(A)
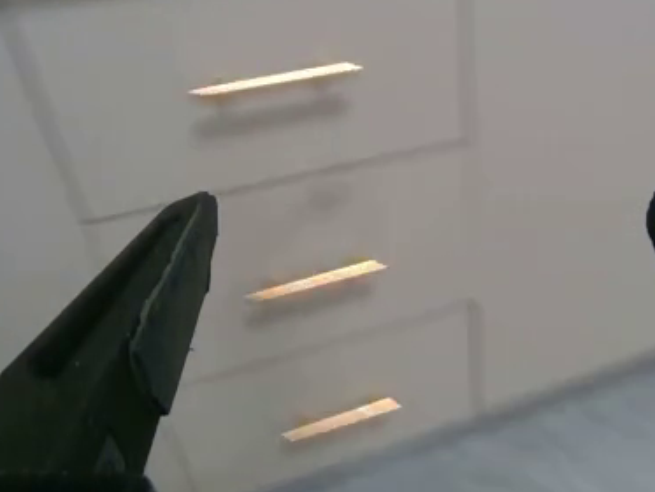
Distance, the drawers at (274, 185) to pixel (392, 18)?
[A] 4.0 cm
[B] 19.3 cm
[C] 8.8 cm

B

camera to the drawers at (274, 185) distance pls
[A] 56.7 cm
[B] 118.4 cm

A

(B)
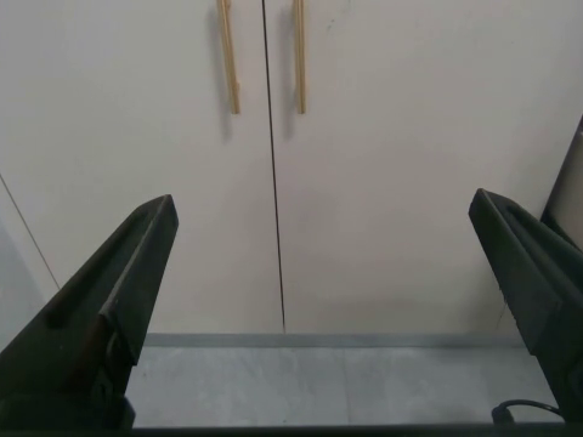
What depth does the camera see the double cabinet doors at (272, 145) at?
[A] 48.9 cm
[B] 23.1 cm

A

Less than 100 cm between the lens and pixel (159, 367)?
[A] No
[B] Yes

B

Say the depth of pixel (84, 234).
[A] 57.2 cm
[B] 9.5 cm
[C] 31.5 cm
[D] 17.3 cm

A

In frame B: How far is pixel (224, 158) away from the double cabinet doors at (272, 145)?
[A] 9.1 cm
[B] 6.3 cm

B

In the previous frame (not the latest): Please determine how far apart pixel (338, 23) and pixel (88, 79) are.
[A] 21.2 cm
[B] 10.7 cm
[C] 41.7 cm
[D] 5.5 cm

A

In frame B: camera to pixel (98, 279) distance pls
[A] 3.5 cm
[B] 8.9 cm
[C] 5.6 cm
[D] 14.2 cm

B

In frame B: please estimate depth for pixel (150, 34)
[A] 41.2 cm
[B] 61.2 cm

A

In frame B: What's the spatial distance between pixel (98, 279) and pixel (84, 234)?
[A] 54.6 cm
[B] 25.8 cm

A

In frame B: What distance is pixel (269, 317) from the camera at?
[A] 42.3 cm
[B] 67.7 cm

B

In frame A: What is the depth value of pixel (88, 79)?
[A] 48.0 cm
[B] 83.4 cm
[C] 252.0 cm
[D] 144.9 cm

A

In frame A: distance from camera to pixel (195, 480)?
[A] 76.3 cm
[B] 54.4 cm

A

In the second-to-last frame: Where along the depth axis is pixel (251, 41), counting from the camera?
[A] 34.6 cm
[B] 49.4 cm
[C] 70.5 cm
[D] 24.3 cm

B

